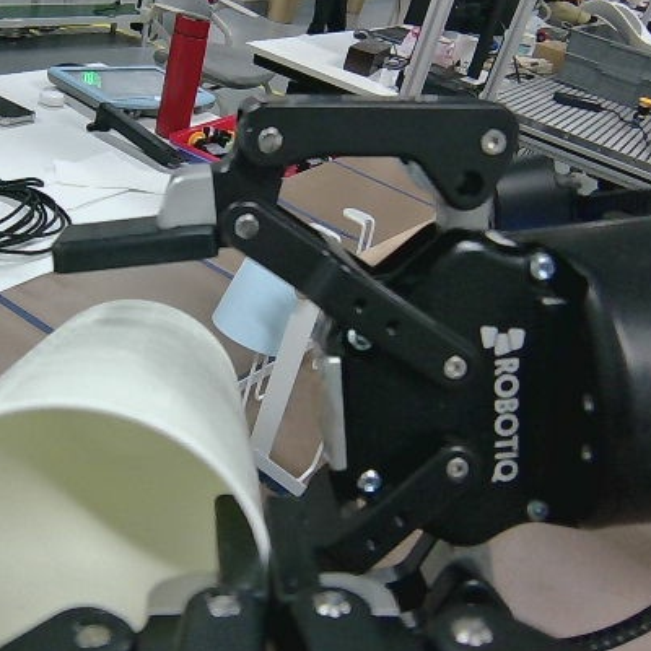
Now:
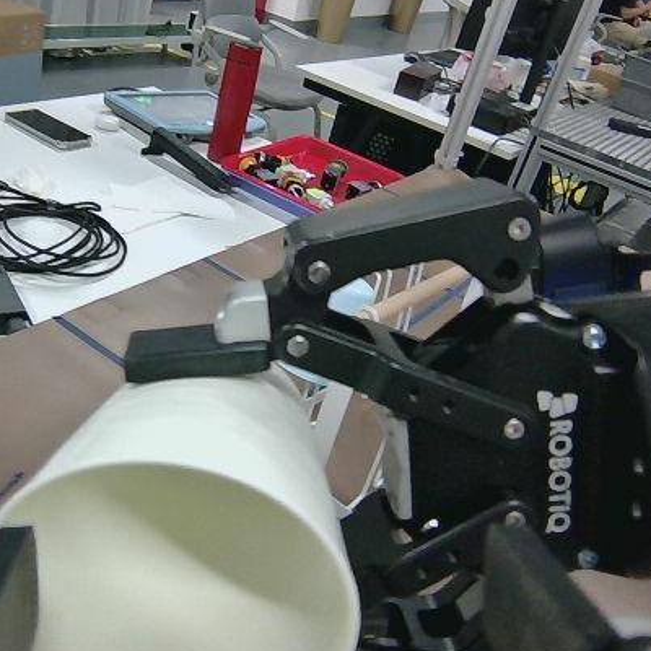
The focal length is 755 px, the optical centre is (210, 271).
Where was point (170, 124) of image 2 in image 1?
[116, 99]
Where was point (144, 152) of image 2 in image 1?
[89, 127]
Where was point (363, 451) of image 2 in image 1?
[313, 423]
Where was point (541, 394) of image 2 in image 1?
moved
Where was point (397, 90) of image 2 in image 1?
[347, 66]
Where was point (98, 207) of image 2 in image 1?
[41, 183]
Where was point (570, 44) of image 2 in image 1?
[516, 19]
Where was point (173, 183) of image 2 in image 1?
[120, 158]
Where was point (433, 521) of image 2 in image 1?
moved
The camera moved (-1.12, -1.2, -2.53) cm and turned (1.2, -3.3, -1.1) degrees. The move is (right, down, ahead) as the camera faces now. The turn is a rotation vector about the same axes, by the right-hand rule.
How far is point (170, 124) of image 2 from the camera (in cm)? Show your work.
Same point in image 1: (116, 99)
Lens distortion: small
With the camera's turn undone = (116, 99) rotated by (-1.2, 3.3, 1.1) degrees = (163, 115)
Disparity in y = 115 - 124 = -9 px, too small to triangulate
Estimated depth ~ 147.0 cm
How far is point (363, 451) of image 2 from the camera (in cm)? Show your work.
Same point in image 1: (313, 423)
Lens distortion: small
With the camera's turn undone = (313, 423) rotated by (-1.2, 3.3, 1.1) degrees = (355, 443)
Disparity in x = 355 - 363 = -8 px, too small to triangulate
Estimated depth ~ 68.3 cm
